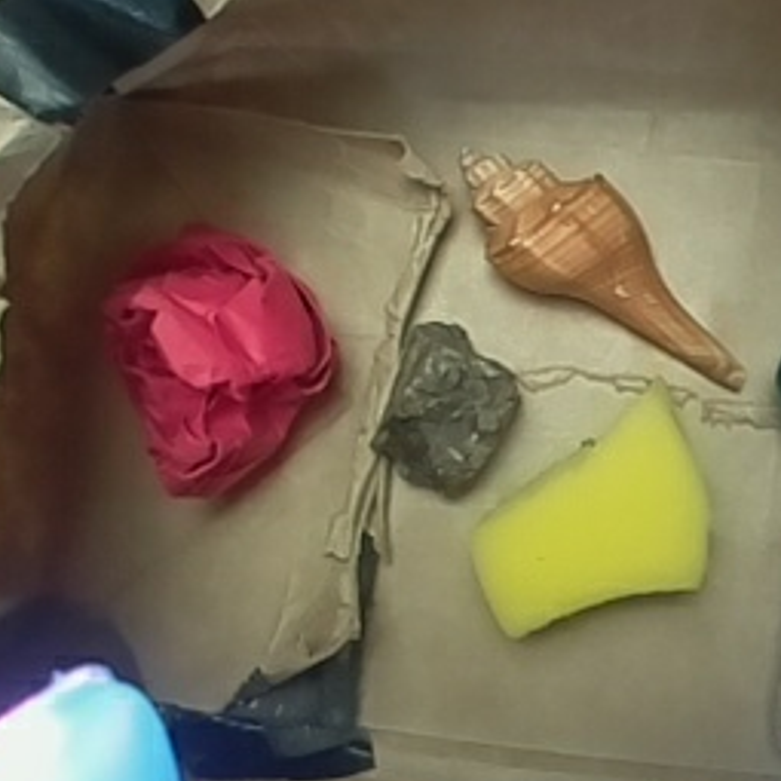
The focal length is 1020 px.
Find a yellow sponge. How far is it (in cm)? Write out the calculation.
Pixel: (611, 525)
Edge pixels: (477, 568), (700, 475)
Apparent size = sqrt((700 - 477)^2 + (568 - 475)^2) = 242 px
Real size: about 5.4 cm
Depth = focal length * real size / apparent size = 1020 * 5.4 / 242 = 22.8 cm
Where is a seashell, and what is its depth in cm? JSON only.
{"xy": [562, 240], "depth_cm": 23.5}
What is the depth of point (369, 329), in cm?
25.7
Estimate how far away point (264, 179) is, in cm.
26.3
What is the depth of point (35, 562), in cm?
24.9
